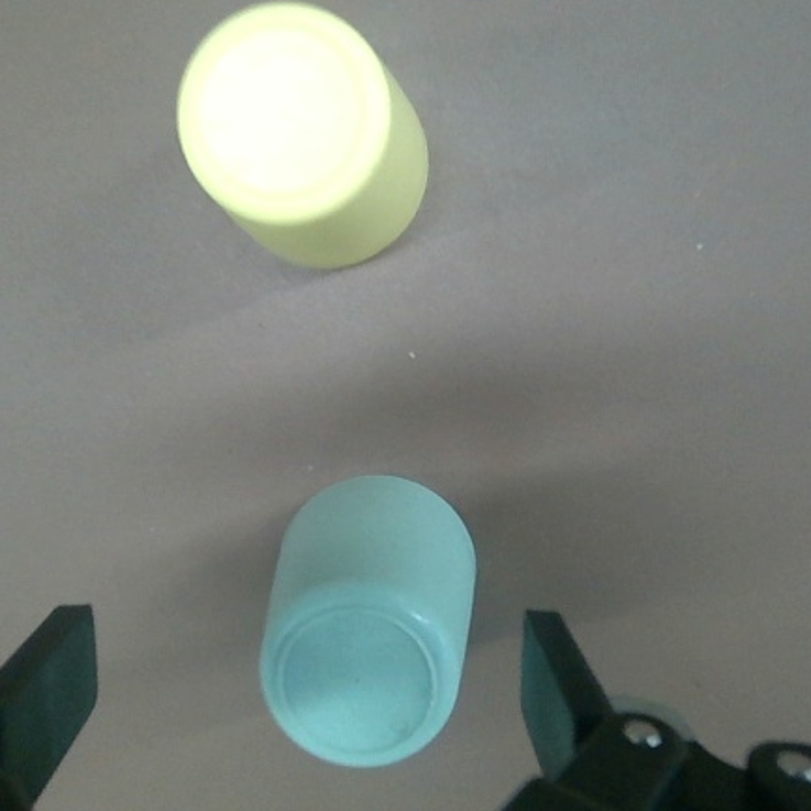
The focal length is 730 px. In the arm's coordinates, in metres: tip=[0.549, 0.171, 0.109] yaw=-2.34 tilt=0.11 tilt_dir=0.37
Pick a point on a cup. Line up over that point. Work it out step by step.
Cup: at (368, 622)
Going straight down, the gripper lands at: (343, 553)
Offset right in the picture: about 0.009 m
Offset up in the picture: about -0.014 m
Picture right, in the arm's axes = (cos(yaw), sin(yaw)) = (cos(-2.34), sin(-2.34)) = (-0.696, -0.718)
Picture up, in the arm's axes = (-sin(yaw), cos(yaw)) = (0.718, -0.696)
Move = offset right * picture right + offset up * picture up = 0.009 * (-0.696, -0.718) + (-0.014) * (0.718, -0.696) = (-0.016, 0.003) m
Goal = tip + move = (0.549, 0.171) + (-0.016, 0.003) = (0.533, 0.174) m
Length of the move = sqrt((-0.016)^2 + 0.003^2) = 0.016 m
Lined up to begin with (within 0.02 m)? 0.016 < 0.02, so yes
